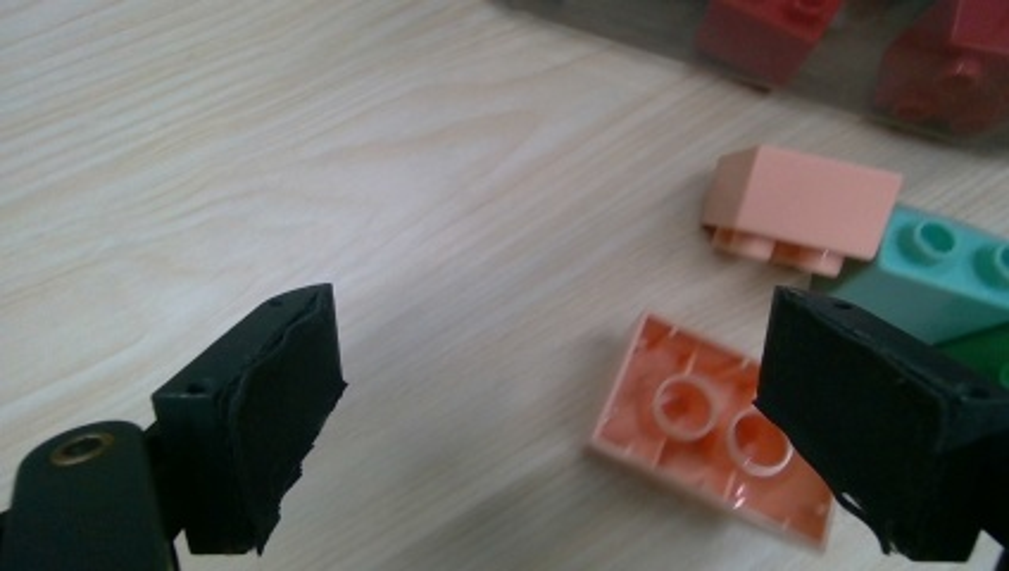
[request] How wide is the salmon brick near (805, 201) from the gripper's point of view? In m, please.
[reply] 0.025 m or so.
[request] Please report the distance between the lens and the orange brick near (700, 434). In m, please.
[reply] Approximately 0.116 m.
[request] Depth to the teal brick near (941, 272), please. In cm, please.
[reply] About 11.2 cm.
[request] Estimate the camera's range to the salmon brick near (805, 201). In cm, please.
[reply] Maybe 11.5 cm.
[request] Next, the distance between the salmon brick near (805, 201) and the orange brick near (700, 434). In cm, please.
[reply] Just about 5.7 cm.
